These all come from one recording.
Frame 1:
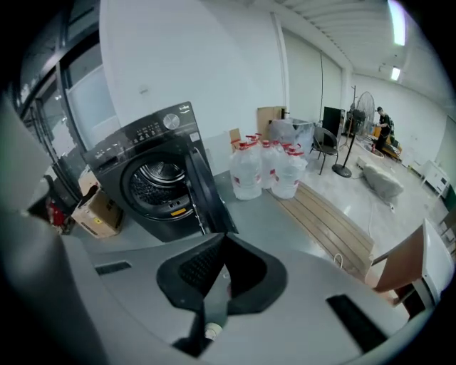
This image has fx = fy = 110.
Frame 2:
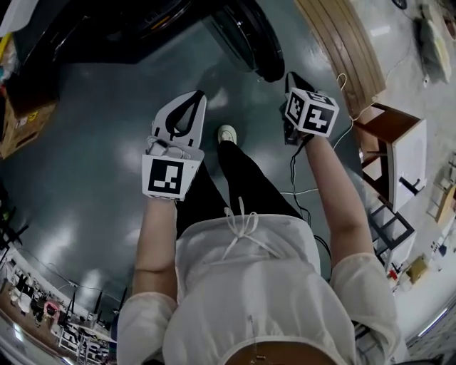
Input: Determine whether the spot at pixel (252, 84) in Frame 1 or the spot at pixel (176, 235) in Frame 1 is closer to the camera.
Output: the spot at pixel (176, 235) in Frame 1
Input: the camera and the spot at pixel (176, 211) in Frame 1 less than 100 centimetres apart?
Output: yes
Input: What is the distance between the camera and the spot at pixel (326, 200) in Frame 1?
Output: 94.1 centimetres
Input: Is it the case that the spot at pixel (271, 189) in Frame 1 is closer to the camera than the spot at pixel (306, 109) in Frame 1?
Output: yes
